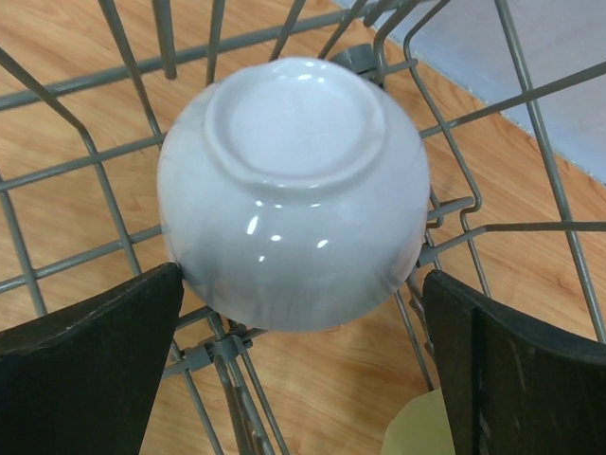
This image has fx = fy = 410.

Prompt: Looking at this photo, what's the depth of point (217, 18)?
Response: 126 mm

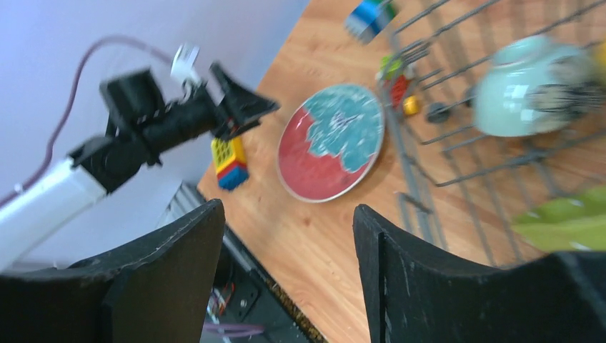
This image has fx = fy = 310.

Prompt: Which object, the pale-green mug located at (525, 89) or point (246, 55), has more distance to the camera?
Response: Point (246, 55)

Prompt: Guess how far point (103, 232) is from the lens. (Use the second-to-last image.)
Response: 219 mm

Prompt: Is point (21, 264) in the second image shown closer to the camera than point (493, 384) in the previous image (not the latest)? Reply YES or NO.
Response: NO

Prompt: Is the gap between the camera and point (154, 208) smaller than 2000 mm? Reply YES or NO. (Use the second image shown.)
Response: YES

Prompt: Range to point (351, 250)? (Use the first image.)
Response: 115 mm

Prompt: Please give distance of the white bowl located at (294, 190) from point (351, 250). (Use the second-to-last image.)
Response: 25 mm

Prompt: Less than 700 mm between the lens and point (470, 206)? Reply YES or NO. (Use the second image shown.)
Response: YES

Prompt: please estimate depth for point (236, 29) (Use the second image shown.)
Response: 720 mm

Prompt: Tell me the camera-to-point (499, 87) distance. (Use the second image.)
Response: 300 mm

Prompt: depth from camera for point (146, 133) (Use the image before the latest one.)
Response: 226 mm

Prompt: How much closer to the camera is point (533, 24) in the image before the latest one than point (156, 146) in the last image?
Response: 207 mm

